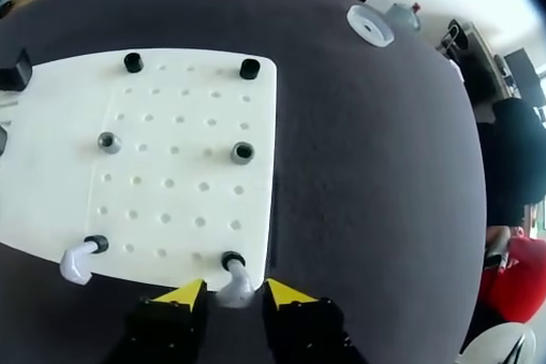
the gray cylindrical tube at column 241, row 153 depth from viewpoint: 13 cm.
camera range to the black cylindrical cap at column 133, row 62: 12 cm.
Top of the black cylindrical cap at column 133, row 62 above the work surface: 2 cm.
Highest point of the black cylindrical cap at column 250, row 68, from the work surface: 2 cm.
